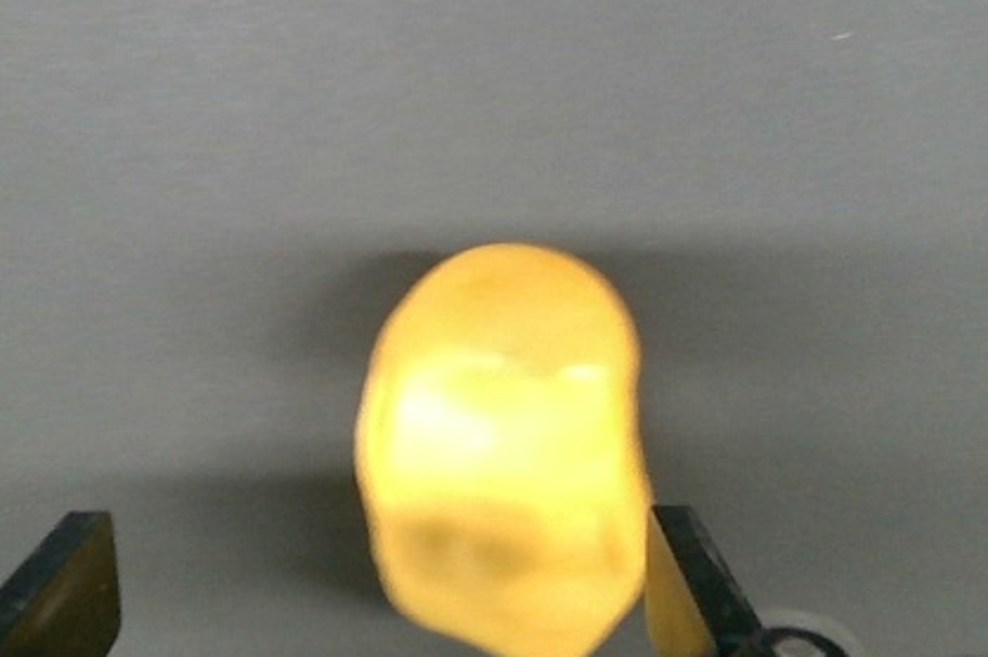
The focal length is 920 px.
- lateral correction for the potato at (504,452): Right
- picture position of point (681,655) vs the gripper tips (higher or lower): Lower
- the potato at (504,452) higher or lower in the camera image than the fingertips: Higher
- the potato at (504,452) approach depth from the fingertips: 0.7 cm
